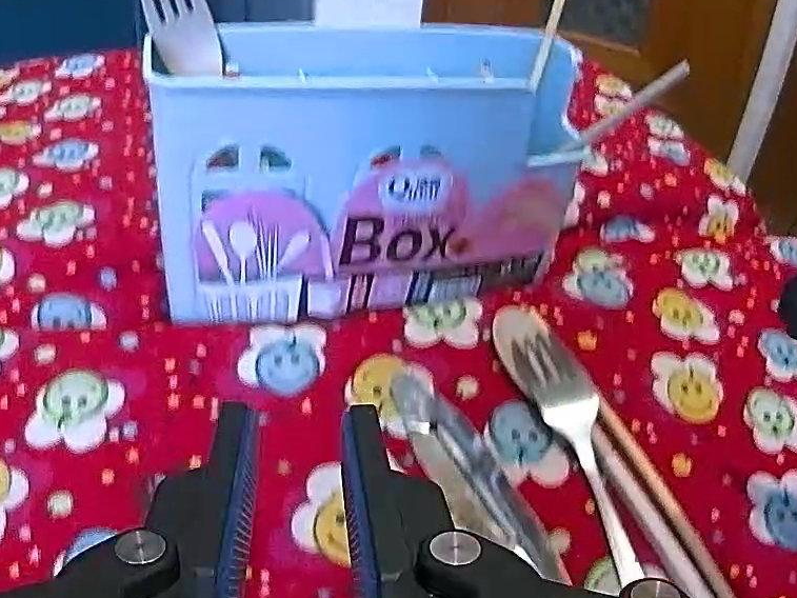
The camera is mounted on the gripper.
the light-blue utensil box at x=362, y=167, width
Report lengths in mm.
Approximately 123 millimetres.
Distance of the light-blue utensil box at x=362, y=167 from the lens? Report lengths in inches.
Approximately 9.5 inches.
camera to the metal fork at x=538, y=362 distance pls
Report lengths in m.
Approximately 0.249 metres.
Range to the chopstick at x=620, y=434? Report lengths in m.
Approximately 0.224 metres.
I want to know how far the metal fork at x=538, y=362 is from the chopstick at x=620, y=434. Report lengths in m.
Approximately 0.045 metres.
